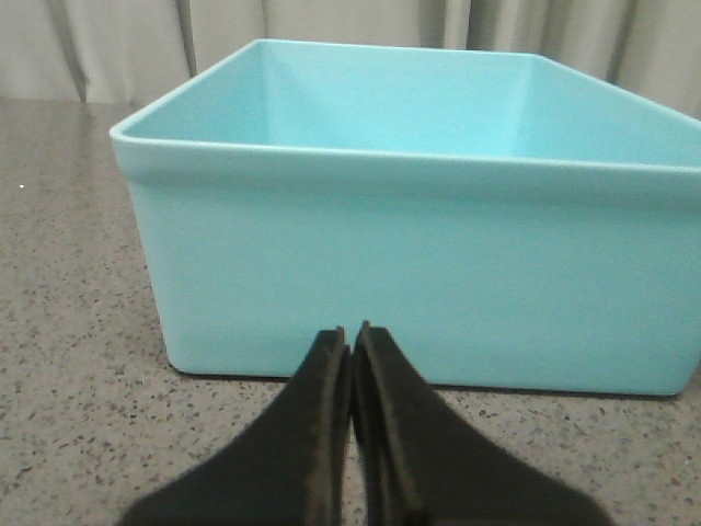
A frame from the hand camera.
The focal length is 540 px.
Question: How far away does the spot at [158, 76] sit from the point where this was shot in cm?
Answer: ~63.7 cm

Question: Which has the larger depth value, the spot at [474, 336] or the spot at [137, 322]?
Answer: the spot at [137, 322]

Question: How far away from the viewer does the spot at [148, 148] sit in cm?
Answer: ~17.0 cm

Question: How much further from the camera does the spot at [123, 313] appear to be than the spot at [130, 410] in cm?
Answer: ~5.6 cm

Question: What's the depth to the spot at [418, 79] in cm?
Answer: ~45.7 cm

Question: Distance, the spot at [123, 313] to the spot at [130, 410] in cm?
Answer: ~6.8 cm

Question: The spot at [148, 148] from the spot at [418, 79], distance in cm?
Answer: ~32.9 cm

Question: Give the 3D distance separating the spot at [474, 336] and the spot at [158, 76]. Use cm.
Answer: ~55.8 cm

